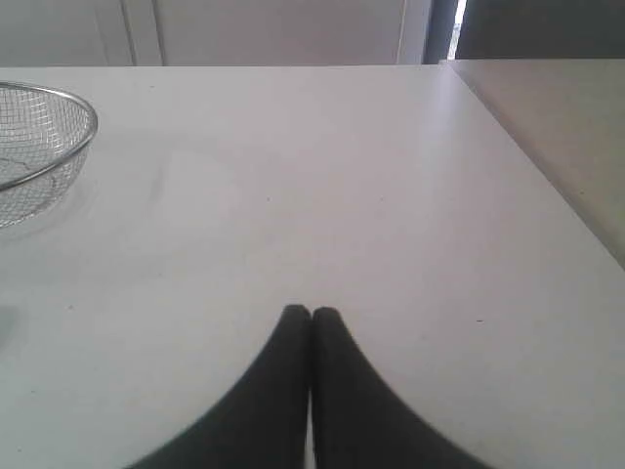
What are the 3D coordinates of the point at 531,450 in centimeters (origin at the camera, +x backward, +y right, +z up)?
(-25.9, 11.7, -12.7)

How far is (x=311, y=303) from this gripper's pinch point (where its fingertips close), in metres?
0.23

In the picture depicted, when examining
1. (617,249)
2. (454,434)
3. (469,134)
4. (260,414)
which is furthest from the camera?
(469,134)

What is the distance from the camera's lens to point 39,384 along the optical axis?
0.952 feet

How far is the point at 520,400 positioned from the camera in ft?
0.93

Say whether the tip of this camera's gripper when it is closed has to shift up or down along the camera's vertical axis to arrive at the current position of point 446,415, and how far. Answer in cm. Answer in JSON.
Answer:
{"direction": "down", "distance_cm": 8.3}

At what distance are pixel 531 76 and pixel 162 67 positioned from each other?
0.54 meters

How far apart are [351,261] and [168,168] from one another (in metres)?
0.22

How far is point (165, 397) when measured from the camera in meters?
0.28

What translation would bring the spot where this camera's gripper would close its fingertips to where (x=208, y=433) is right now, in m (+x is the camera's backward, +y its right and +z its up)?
(0.052, -0.014, 0.001)

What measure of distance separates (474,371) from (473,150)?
0.933 ft

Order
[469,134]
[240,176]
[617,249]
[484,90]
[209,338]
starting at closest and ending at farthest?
[209,338]
[617,249]
[240,176]
[469,134]
[484,90]

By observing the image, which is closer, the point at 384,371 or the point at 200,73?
the point at 384,371

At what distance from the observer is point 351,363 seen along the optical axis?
8.5 cm

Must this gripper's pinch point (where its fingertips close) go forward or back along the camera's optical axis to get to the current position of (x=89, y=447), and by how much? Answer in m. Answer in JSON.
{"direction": "forward", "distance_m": 0.140}

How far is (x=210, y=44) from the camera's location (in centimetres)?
92.9

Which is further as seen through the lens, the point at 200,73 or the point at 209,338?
the point at 200,73

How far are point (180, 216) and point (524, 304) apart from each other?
11.23 inches

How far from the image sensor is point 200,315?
334 millimetres

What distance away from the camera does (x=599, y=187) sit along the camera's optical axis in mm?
467

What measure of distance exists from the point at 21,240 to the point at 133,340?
15.3 cm

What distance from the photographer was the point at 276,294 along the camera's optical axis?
0.35 m

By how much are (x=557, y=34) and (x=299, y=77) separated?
1.719 ft

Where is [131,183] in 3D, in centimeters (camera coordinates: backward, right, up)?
(-46.6, -17.4, 2.9)

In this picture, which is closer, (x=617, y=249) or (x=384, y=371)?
(x=384, y=371)

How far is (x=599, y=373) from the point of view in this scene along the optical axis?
0.30m

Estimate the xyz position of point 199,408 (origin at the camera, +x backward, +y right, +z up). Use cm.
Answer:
(-27.8, -6.4, -11.2)
